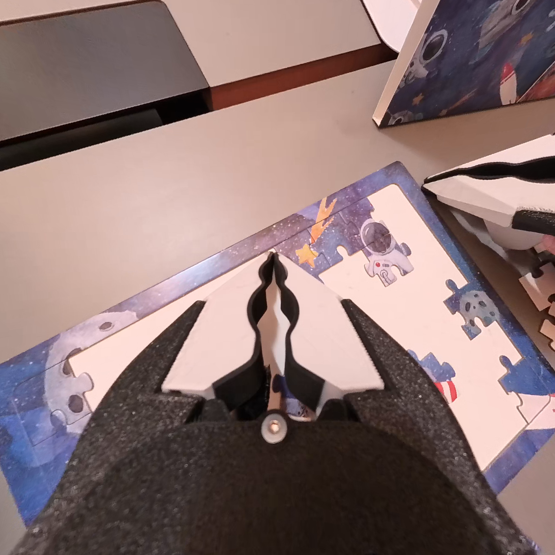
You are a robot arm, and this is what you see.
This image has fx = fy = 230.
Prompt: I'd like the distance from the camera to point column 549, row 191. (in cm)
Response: 12.5

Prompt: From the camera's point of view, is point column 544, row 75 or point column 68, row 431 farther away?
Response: point column 544, row 75

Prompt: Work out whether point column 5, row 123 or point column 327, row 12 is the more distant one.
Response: point column 327, row 12

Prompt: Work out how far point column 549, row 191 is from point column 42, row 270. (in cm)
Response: 28.5

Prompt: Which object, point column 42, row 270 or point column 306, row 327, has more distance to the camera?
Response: point column 42, row 270

